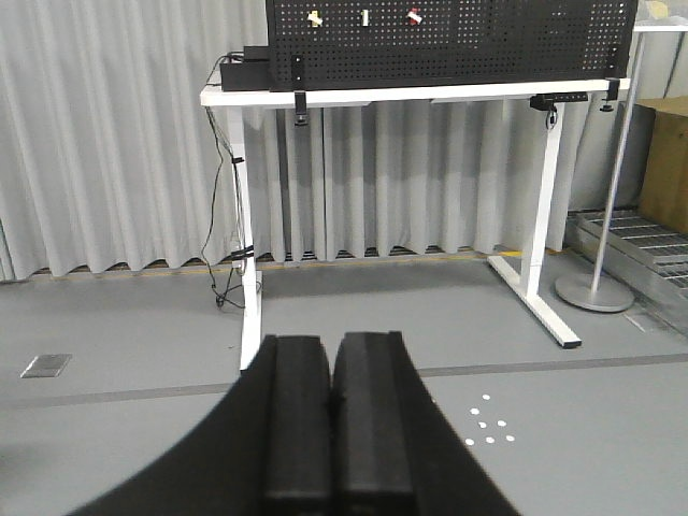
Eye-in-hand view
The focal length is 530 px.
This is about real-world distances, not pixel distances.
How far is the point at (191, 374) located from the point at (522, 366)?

Approximately 1.02 meters

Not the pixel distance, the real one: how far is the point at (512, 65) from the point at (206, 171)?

Approximately 1.25 meters

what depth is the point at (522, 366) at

Approximately 1.66 meters

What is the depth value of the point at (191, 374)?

Approximately 1.63 meters

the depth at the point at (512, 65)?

Approximately 1.44 meters

